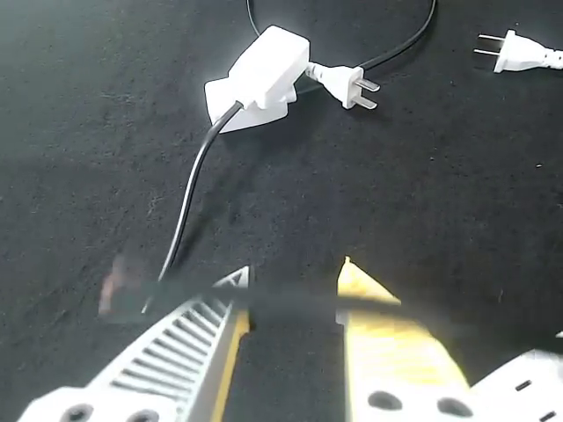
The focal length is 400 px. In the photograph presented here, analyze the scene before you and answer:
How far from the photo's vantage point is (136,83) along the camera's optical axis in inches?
12.81

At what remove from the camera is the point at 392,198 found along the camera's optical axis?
0.757 ft

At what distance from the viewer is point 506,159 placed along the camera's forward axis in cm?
22.7

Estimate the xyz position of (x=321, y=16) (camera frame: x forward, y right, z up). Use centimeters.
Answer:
(31.7, 3.3, 15.4)

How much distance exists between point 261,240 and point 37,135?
0.719 ft

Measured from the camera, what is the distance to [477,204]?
0.219m

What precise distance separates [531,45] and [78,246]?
0.315 metres

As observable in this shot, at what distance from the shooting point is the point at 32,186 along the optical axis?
298mm

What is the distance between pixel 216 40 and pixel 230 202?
0.156m

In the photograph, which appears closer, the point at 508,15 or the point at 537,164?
the point at 537,164

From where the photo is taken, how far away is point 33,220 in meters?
0.282

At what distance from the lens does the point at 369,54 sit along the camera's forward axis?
287mm

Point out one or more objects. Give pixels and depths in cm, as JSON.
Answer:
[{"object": "outlet socket", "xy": [259, 77], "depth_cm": 24.7}]

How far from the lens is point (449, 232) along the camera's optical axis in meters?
0.215

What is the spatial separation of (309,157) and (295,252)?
66 millimetres

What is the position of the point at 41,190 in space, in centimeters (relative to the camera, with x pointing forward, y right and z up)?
(29.4, -17.5, 1.5)
